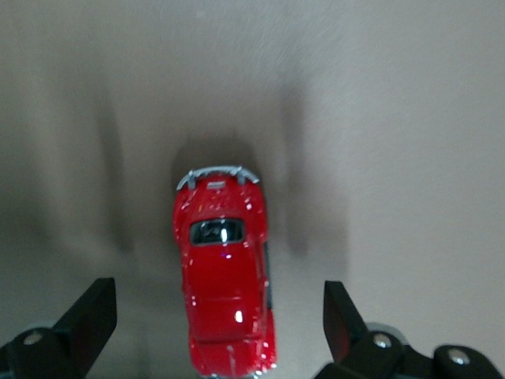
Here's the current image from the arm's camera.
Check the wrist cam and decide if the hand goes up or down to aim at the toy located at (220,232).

I'd say up.

